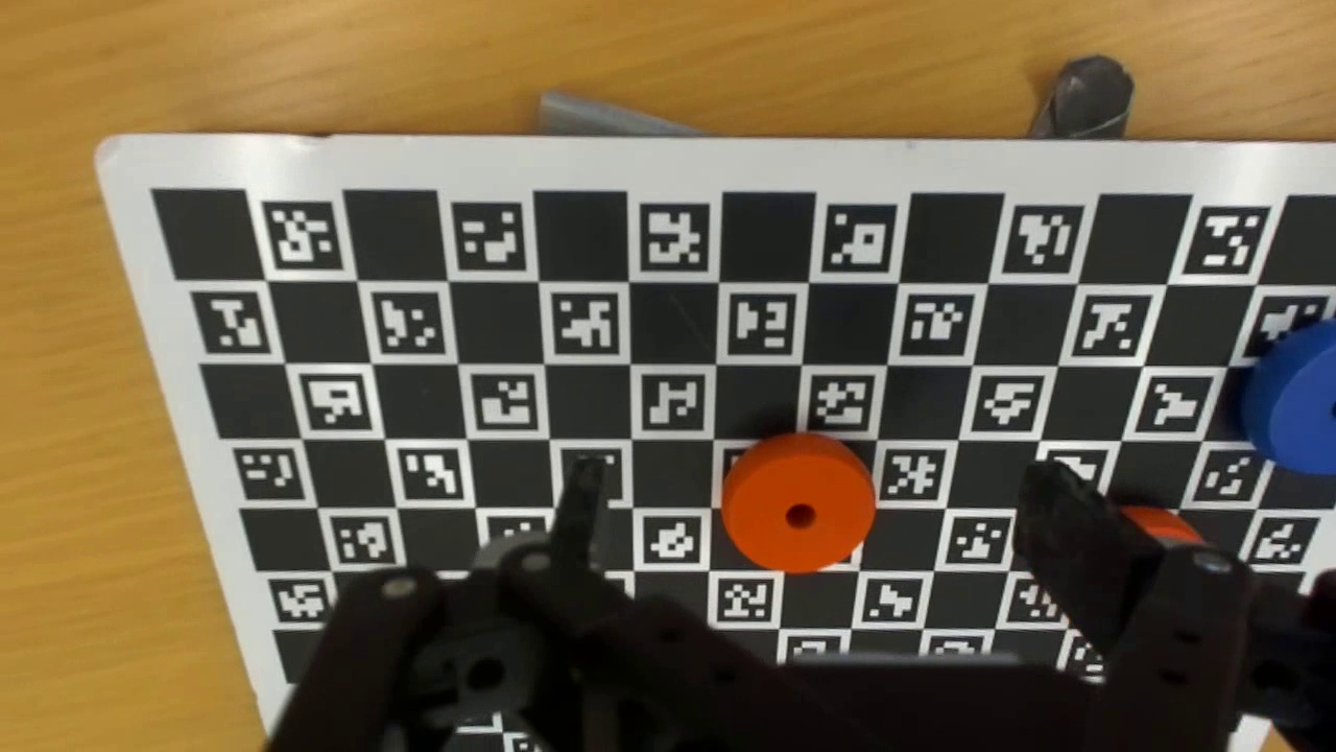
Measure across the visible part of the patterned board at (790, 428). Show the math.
True span ≈ 25.7 cm
Edge pixels: (175, 428), (1238, 428)
Span in pixels = 1238 - 175 = 1063 px
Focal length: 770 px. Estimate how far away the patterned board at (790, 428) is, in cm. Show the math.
Depth = focal length * true span / span in pixels = 770 * 25.7 / 1063 = 18.6 cm
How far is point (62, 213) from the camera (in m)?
0.182
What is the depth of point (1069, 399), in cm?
18.3
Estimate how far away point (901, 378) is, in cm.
18.0
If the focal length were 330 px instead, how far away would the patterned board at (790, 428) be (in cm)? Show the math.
Depth = focal length * true span / span in pixels = 330 * 25.7 / 1063 = 8.0 cm
